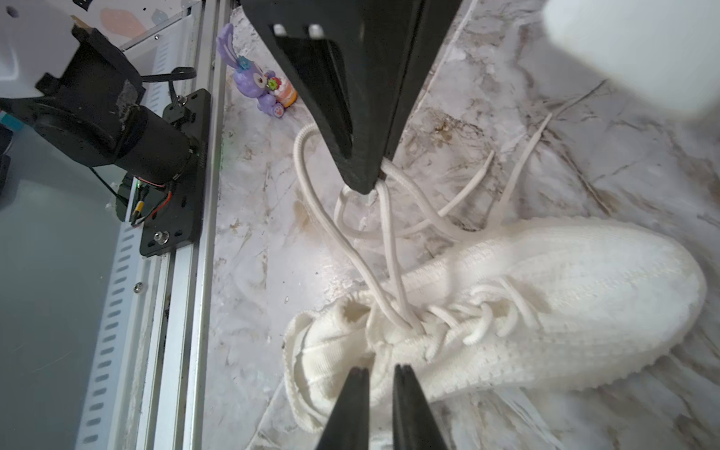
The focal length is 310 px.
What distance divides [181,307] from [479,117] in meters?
0.318

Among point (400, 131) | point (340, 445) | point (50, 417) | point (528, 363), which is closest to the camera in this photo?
point (340, 445)

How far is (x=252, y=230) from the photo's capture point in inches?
12.16

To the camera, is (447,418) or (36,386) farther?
(36,386)

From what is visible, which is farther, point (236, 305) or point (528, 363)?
point (236, 305)

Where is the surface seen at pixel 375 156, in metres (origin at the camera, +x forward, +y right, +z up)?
(0.114, 0.006, 0.024)

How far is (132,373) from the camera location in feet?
0.996

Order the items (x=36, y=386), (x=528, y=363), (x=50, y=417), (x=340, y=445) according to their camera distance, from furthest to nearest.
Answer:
1. (x=36, y=386)
2. (x=50, y=417)
3. (x=528, y=363)
4. (x=340, y=445)

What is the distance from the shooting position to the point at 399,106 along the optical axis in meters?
0.101

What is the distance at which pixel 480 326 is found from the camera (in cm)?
15.5

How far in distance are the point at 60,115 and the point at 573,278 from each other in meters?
0.379

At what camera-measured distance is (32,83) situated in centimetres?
22.8

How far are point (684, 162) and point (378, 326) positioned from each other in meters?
0.225

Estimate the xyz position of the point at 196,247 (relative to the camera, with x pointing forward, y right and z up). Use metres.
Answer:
(0.329, -0.165, -0.020)

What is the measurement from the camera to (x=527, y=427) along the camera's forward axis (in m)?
0.181

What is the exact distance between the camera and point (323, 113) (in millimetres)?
118

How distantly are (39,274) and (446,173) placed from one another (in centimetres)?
50.1

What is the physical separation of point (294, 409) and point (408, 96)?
15.4cm

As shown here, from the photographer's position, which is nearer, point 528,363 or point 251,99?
point 528,363

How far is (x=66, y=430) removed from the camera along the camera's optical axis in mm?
312

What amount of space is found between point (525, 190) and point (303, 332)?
7.08 inches

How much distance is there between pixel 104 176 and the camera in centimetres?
42.8

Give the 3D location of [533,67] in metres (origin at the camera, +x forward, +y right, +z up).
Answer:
(0.251, 0.151, 0.128)
